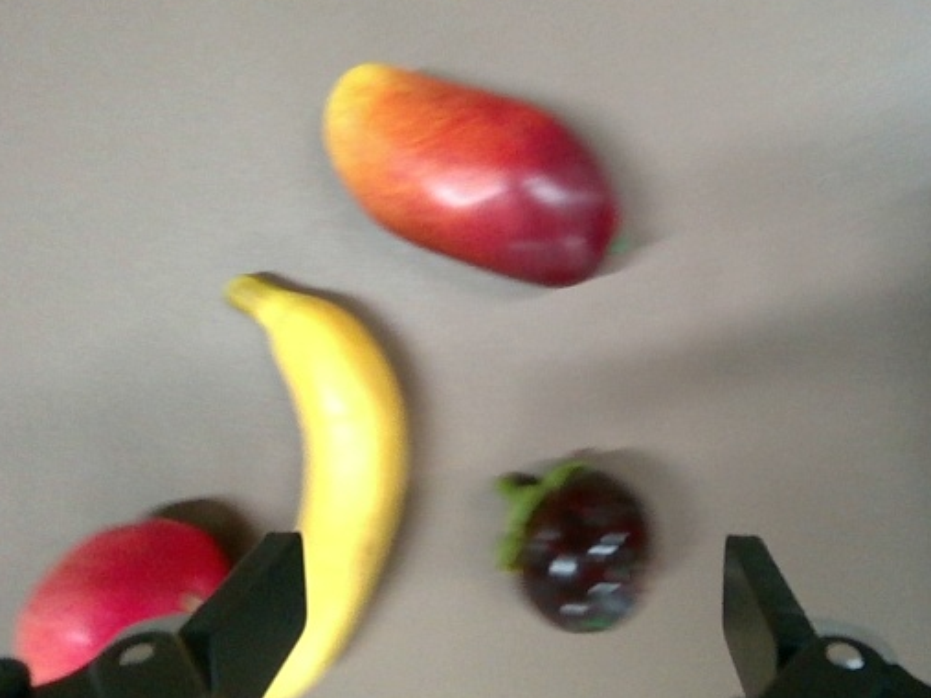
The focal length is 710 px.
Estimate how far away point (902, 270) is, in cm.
28.9
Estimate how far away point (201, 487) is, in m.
0.33
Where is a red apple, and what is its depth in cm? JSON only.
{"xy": [145, 570], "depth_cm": 28.5}
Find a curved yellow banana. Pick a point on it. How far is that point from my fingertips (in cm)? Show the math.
Where the fingertips would meet: pixel (513, 572), depth ≈ 16.4 cm
Curved yellow banana: pixel (342, 382), depth ≈ 28.5 cm
Forward = object depth − fingertip depth = 28.5 − 16.4 = 12.1 cm
Right of the fingertips ≈ -7.6 cm
Down from the fingertips ≈ -3.0 cm
Distance = √(forward² + right² + down²) = √(12.1² + (-7.6)² + (-3.0)²) = 14.6 cm
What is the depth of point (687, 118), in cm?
29.0
